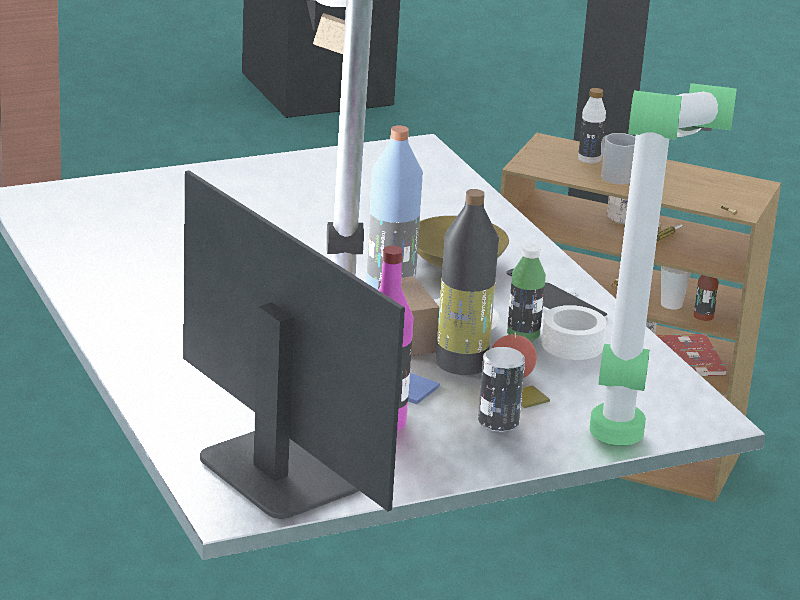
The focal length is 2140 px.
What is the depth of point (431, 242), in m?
3.943
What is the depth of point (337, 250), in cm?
357.4
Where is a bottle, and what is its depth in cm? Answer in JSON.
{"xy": [527, 294], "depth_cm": 361.2}
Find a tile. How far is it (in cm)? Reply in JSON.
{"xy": [532, 397], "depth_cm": 347.1}
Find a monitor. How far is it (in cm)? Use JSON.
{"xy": [290, 359], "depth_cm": 311.5}
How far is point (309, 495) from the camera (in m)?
3.166
